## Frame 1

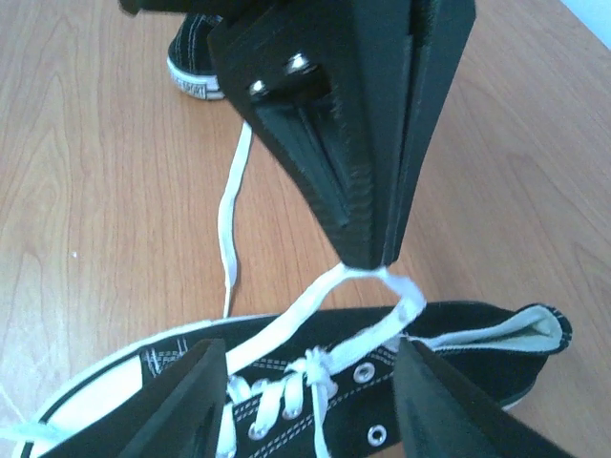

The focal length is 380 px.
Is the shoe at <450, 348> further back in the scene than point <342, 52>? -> Yes
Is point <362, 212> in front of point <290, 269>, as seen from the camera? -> Yes
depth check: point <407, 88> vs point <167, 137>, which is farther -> Point <167, 137>
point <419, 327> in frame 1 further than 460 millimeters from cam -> No
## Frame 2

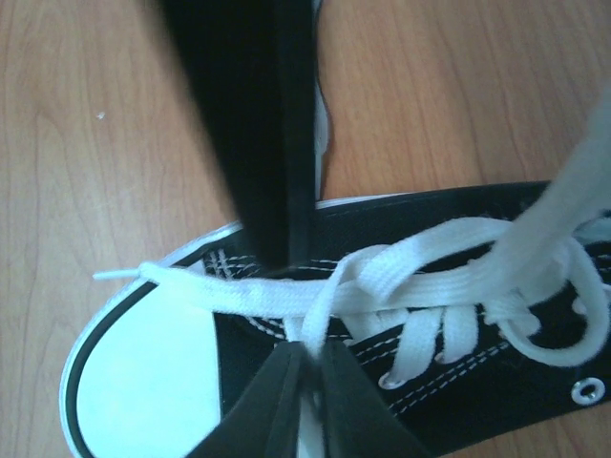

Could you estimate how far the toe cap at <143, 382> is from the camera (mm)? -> Approx. 107 millimeters
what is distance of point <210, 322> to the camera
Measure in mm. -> Approx. 111 millimeters
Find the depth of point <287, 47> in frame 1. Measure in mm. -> Approx. 94 millimeters
